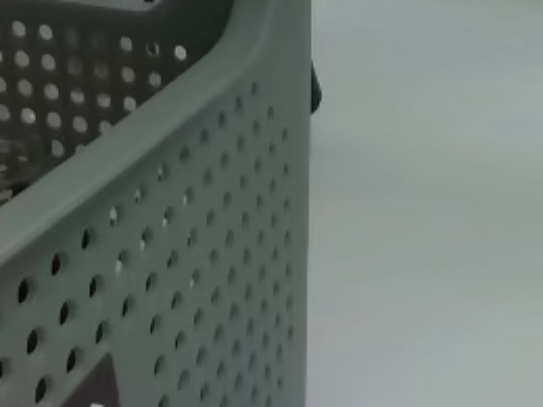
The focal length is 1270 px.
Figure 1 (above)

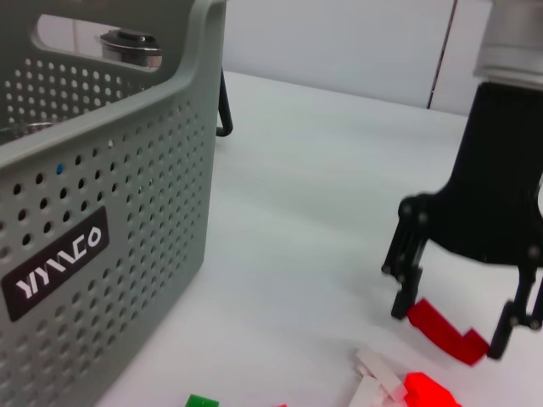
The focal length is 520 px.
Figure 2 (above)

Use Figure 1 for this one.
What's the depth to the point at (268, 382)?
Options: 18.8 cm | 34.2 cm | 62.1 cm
34.2 cm
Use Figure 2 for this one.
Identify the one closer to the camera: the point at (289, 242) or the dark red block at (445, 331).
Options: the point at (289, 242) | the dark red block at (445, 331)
the dark red block at (445, 331)
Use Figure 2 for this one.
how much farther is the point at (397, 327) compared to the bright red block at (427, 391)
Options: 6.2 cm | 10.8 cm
6.2 cm
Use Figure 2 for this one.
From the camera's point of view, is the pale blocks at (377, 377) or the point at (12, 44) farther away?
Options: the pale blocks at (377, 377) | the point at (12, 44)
the point at (12, 44)
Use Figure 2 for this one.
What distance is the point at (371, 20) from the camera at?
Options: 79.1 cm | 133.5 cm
79.1 cm
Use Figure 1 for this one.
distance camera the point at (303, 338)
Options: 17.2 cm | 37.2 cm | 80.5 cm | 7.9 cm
37.2 cm
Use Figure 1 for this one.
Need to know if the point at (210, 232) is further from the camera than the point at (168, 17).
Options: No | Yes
No
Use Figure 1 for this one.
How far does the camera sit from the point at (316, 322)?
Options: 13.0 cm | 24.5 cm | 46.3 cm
46.3 cm
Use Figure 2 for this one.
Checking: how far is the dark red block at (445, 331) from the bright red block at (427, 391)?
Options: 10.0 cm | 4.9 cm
4.9 cm
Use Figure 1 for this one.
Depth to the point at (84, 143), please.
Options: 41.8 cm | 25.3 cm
41.8 cm
